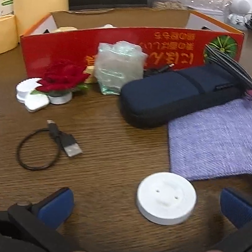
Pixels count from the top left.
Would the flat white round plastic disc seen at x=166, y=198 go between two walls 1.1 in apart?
no

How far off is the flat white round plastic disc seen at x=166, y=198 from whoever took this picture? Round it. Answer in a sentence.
Seen from the camera, the flat white round plastic disc seen at x=166, y=198 lies at a depth of 6 in.

